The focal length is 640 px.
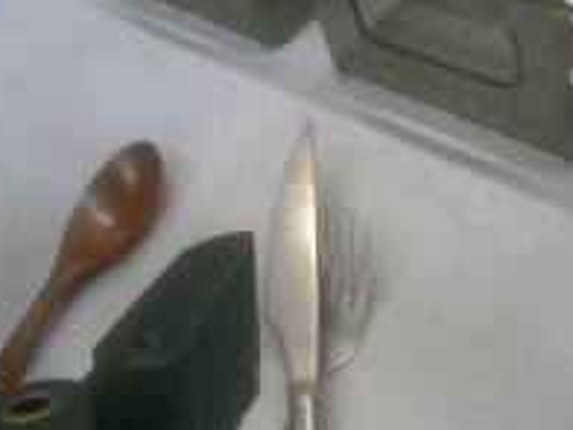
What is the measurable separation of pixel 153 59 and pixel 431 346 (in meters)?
0.25

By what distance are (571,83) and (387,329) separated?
0.372ft

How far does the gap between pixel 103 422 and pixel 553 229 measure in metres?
0.21

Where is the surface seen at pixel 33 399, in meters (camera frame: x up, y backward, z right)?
(-0.019, -0.070, -0.026)

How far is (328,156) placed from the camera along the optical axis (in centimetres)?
30.0

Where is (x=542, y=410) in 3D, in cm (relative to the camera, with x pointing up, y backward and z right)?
(-6.5, -19.8, 8.4)

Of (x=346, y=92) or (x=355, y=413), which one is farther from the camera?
(x=346, y=92)

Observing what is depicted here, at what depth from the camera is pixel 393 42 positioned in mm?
287

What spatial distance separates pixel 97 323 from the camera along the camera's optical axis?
282 millimetres

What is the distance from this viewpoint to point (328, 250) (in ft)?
0.87

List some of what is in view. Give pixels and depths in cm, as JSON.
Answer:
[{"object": "knife", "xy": [293, 261], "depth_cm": 24.9}]

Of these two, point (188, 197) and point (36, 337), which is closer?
point (36, 337)

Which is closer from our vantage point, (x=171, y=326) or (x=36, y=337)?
(x=171, y=326)

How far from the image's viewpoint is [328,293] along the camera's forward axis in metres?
0.25

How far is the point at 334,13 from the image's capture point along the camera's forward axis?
0.975ft

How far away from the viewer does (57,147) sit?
0.37m

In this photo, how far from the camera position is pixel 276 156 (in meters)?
0.31

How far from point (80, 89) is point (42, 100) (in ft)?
0.08
